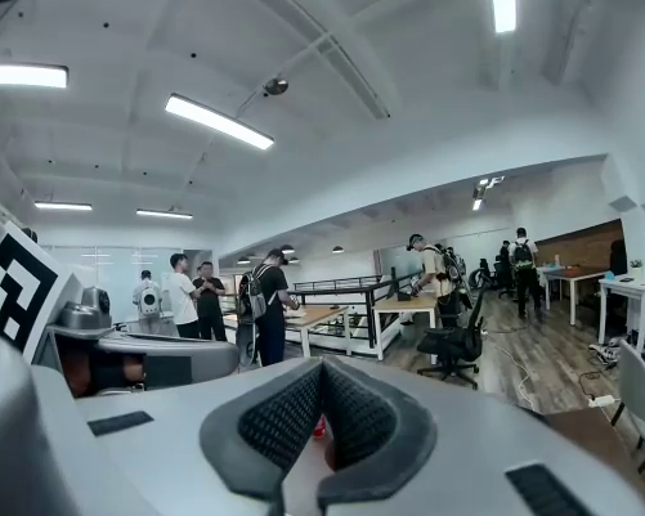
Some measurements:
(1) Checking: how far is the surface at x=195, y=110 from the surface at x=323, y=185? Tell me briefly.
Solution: Estimated: 212 centimeters.
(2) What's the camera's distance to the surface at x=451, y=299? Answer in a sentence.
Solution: That's 209 centimeters.
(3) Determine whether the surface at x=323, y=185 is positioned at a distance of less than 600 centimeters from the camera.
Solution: yes
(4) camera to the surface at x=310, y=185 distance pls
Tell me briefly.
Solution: Close to 324 centimeters.
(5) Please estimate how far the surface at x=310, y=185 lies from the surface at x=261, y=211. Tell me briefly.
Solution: Somewhere around 141 centimeters.
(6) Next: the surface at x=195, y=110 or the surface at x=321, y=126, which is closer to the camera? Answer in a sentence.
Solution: Pretty sure it's the surface at x=195, y=110.
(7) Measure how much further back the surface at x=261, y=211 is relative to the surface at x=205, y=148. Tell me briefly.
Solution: Something like 119 centimeters.
